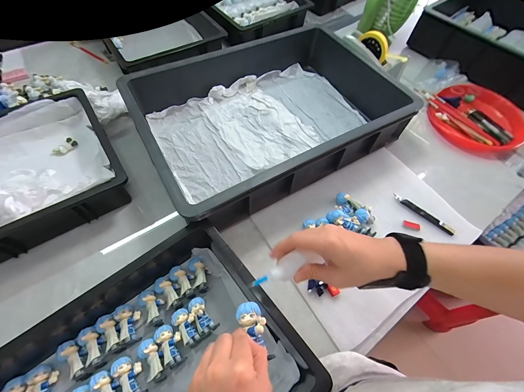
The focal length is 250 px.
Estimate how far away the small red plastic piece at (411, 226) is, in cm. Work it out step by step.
Edge pixels: (402, 223), (420, 227)
Actual span ≈ 4.1 cm
Span in pixels = √((420 − 402)² + (227 − 223)²) = 18 px
Distance = focal length × actual span / span in pixels = 250 × 4.1 / 18 = 56.9 cm
